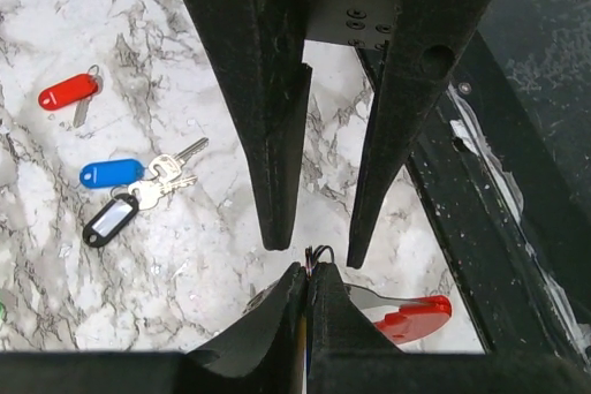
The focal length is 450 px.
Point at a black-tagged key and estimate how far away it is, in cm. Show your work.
Location: (120, 209)
Endpoints: (87, 245), (134, 195)
Apparent span = sqrt((134 - 87)^2 + (245 - 195)^2) = 69 px
Physical span: about 4.9 cm
Depth = focal length * physical span / apparent span = 450 * 4.9 / 69 = 32.0 cm
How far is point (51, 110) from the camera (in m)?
0.373
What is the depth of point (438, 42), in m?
0.098
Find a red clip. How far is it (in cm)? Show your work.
Location: (82, 85)
Endpoints: (41, 105), (96, 79)
Apparent span = sqrt((96 - 41)^2 + (105 - 79)^2) = 61 px
Physical span: about 4.9 cm
Depth = focal length * physical span / apparent span = 450 * 4.9 / 61 = 36.1 cm
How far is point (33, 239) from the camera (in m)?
0.332
